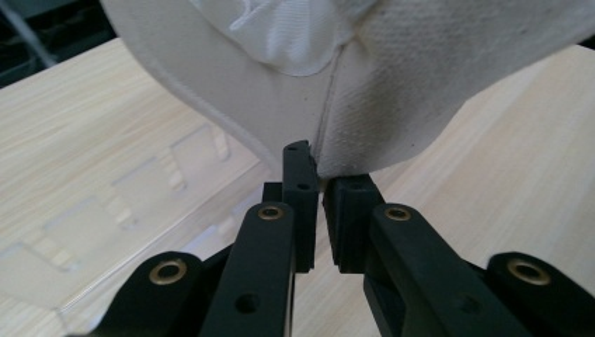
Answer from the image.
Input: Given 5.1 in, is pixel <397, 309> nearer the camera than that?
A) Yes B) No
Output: A)
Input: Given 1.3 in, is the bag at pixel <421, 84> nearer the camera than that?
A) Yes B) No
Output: B)
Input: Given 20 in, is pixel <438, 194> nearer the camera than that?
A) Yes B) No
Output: A)
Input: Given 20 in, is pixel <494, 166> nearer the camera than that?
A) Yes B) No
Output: A)
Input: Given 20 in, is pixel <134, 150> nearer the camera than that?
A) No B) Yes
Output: B)
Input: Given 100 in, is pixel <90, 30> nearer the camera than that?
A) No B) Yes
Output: B)
